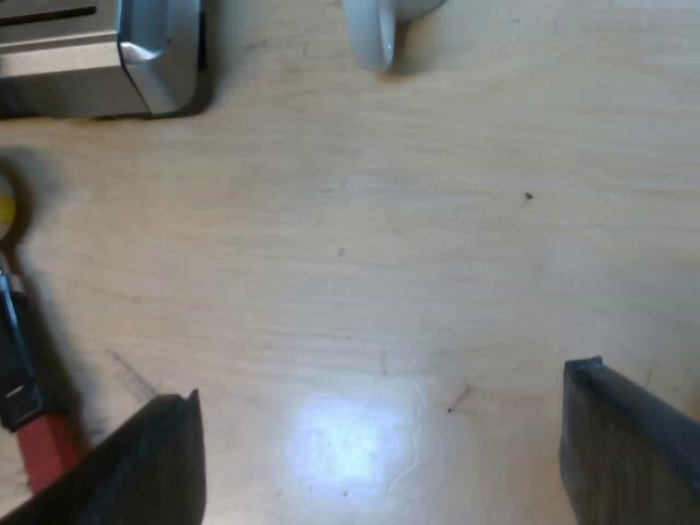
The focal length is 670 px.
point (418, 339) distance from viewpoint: 32.5 cm
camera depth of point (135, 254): 36.1 cm
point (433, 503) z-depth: 31.1 cm
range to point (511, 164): 33.4 cm
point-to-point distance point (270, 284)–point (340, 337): 4.6 cm
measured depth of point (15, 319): 34.3 cm
